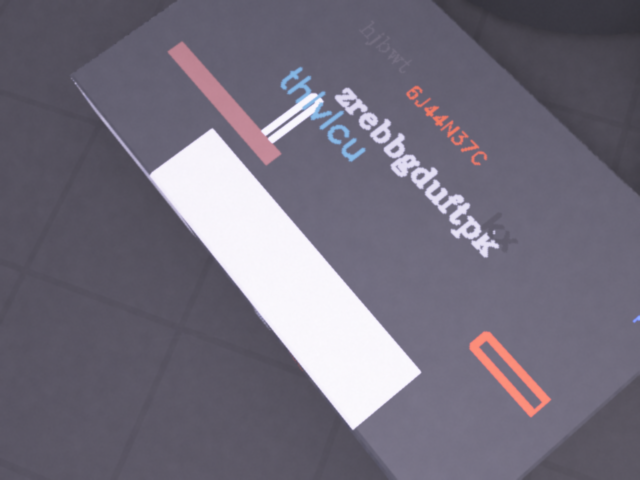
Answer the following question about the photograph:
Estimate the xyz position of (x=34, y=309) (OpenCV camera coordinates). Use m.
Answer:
(-0.080, 0.020, 0.216)

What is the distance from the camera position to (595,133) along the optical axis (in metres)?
0.222

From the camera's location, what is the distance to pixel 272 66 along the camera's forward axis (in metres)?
0.210

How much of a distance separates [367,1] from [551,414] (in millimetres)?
120

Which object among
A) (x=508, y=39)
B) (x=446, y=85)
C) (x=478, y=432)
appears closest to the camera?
(x=478, y=432)

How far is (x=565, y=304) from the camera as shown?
18.4cm

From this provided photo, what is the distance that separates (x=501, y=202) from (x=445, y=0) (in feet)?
0.265

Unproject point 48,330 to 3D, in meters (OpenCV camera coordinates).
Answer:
(-0.075, 0.025, 0.214)

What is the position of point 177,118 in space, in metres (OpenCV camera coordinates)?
(-0.038, -0.033, 0.207)

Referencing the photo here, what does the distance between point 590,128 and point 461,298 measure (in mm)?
74

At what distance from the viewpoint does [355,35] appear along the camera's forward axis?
0.695 feet

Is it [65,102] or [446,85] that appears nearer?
[446,85]

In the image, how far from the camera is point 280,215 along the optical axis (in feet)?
0.643

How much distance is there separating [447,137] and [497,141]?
0.013 m

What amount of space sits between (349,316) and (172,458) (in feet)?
0.201

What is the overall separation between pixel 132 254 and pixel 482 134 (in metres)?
0.103

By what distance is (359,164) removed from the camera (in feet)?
0.653

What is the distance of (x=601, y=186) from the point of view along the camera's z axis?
193mm

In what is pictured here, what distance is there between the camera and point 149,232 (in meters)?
0.221

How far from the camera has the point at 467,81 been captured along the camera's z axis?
0.672ft

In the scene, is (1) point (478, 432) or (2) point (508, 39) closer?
(1) point (478, 432)

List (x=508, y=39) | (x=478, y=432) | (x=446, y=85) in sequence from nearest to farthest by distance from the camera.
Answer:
(x=478, y=432), (x=446, y=85), (x=508, y=39)
